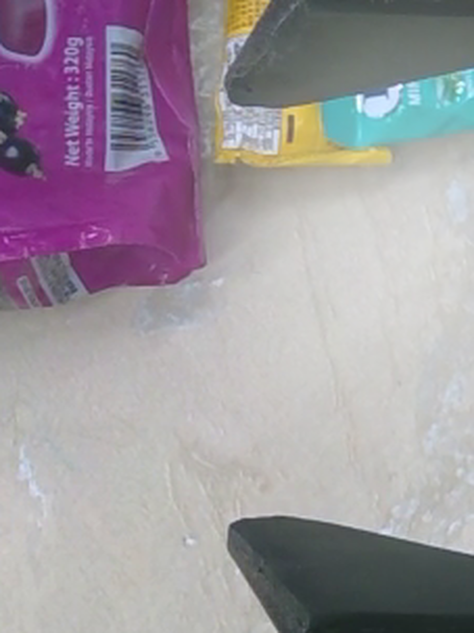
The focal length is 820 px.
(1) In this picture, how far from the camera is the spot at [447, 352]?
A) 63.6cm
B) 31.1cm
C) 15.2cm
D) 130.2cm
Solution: B
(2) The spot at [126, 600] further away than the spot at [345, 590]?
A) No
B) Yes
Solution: B
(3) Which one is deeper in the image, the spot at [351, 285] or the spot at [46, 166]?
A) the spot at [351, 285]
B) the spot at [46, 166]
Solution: A
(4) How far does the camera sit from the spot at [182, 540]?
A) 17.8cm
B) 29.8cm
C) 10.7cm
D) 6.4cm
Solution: B
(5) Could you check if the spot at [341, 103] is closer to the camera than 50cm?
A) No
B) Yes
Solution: B
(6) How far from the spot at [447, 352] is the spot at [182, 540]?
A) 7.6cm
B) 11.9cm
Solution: B
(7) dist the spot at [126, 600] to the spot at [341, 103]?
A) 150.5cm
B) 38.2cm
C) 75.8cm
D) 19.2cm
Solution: D
